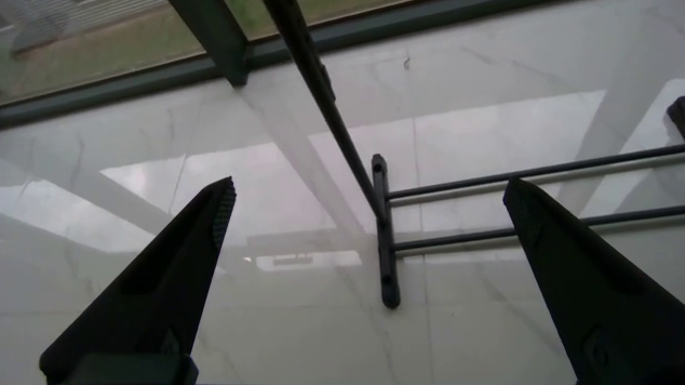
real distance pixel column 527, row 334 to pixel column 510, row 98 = 546 millimeters
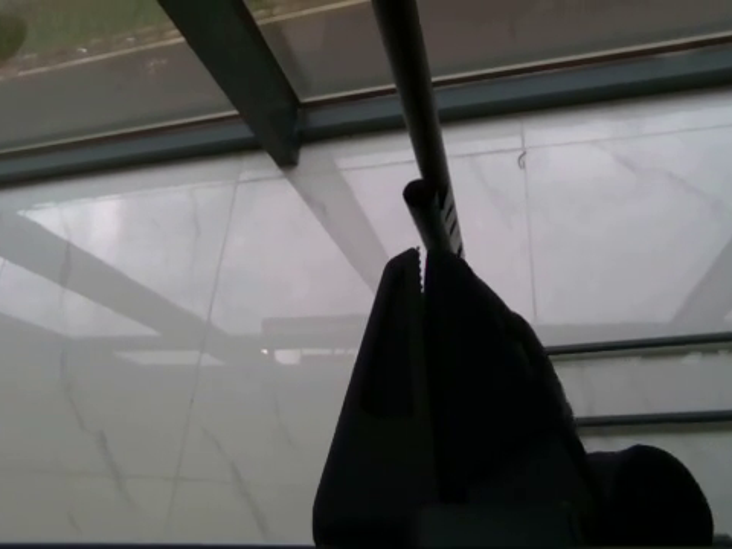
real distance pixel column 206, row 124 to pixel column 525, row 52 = 773 millimeters
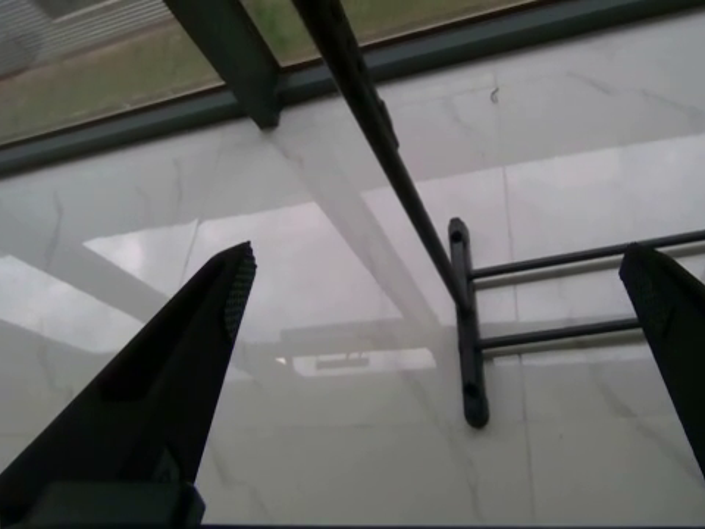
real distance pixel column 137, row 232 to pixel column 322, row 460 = 736 millimeters
